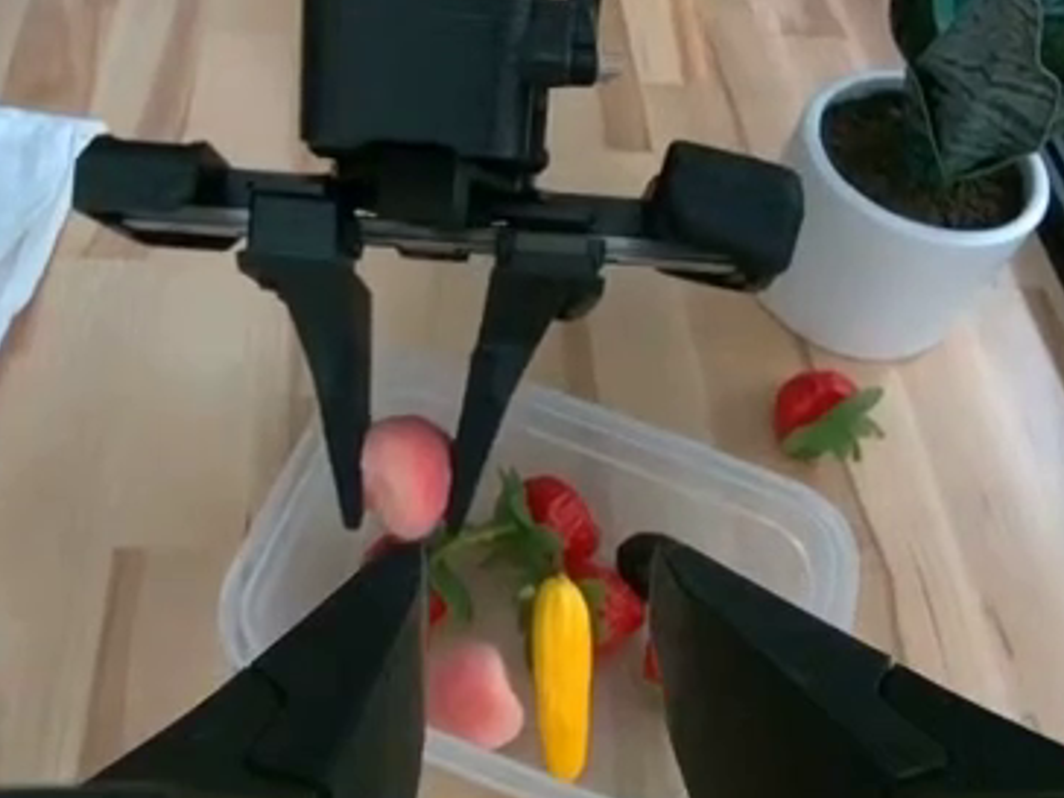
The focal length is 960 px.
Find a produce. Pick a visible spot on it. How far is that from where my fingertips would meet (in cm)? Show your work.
Where the fingertips would meet: pixel (564, 587), depth ≈ 10.9 cm
Produce: pixel (822, 425), depth ≈ 35.6 cm
Forward = object depth - fingertip depth = 35.6 - 10.9 = 24.7 cm
Right of the fingertips ≈ 12.1 cm
Down from the fingertips ≈ -1.8 cm
Straight-line distance = sqrt(forward^2 + right^2 + down^2) = sqrt(24.7^2 + 12.1^2 + (-1.8)^2) = 27.6 cm
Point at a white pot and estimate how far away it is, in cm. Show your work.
Pixel: (890, 276)
Opposite edges: (796, 172), (987, 285)
Span in pixels = sqrt((987 - 796)^2 + (285 - 172)^2) = 222 px
Actual span ≈ 8.6 cm
Depth = focal length * actual span / span in pixels = 960 * 8.6 / 222 = 37.2 cm
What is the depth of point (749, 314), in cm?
41.3
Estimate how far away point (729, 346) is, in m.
0.402
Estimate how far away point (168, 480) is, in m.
0.340
